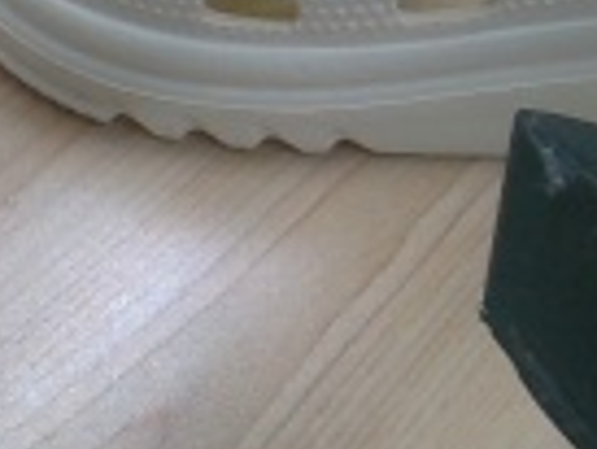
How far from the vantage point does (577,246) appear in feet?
0.321

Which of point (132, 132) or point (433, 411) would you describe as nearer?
point (433, 411)

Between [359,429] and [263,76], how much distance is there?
6.8cm

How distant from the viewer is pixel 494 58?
0.627ft

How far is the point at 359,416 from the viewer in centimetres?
17.5

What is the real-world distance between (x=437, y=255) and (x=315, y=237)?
2.4 cm

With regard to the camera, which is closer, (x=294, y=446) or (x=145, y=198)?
(x=294, y=446)

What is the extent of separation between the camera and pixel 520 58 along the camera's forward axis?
192mm

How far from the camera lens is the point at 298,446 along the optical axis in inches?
6.67

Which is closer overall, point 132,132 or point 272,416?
point 272,416

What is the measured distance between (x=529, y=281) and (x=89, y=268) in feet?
0.320

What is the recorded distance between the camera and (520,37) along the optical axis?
7.37 inches

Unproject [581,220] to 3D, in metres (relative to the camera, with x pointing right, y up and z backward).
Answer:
(0.026, 0.001, -0.097)

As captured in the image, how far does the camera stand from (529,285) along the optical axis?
0.106m

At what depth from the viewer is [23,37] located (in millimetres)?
186

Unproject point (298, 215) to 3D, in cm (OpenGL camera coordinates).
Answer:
(-0.1, 0.2, -19.6)

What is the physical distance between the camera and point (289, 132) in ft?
0.645

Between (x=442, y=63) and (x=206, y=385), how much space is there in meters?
0.077

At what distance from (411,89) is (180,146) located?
0.048 meters

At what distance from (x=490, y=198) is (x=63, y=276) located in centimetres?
9.1

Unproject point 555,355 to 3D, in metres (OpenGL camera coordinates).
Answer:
(0.025, -0.013, -0.103)
